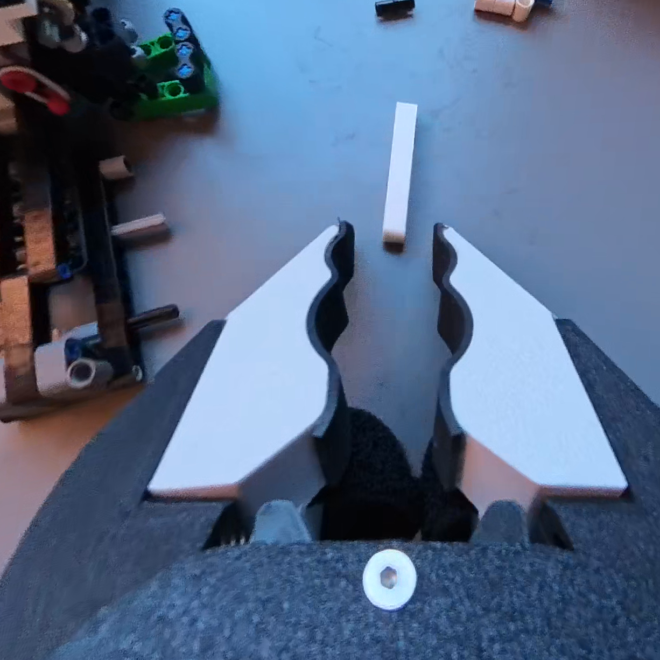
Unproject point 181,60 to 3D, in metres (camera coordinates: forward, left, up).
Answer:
(0.147, 0.049, 0.092)

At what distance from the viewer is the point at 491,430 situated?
71mm

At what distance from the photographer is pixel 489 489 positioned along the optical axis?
2.75 inches

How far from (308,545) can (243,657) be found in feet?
0.038

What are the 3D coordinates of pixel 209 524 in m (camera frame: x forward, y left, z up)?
(0.065, 0.015, -0.025)

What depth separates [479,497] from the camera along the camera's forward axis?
73mm

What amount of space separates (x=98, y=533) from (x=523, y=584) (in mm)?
55

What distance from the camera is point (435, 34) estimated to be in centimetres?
16.1

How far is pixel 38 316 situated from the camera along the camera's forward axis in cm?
13.9

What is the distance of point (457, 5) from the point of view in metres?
0.162

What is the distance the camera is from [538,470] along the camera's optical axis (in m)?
0.064

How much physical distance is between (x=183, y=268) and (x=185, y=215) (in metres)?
0.020

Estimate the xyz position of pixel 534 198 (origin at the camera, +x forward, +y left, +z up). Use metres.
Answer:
(0.149, -0.077, 0.050)

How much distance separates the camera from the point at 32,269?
0.455 ft

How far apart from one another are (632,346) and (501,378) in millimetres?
95

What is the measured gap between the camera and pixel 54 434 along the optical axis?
156 mm
